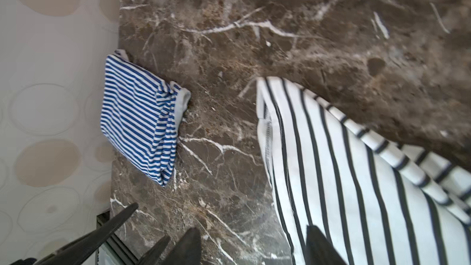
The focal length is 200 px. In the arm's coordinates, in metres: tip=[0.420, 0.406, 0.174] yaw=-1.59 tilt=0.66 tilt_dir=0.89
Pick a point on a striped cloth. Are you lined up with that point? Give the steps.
Striped cloth: at (431, 232)
Spot straight below the gripper: (322, 165)
Gap right in the picture ≈ 0.091 m
Gap up in the picture ≈ -0.038 m
Picture right, in the arm's axes = (cos(yaw), sin(yaw)) = (cos(-1.59), sin(-1.59)) = (-0.019, -1.000)
Picture up, in the arm's axes = (-sin(yaw), cos(yaw)) = (1.000, -0.019)
Move = gap right × picture right + gap up × picture up = 0.091 × (-0.019, -1.000) + (-0.038) × (1.000, -0.019) = (-0.040, -0.090) m
Target = tip + move = (0.420, 0.406) + (-0.040, -0.090) = (0.380, 0.316) m
Distance to move = √((-0.040)² + (-0.090)²) = 0.098 m
Lined up (within 0.02 m)? 0.098 ≥ 0.02, so no
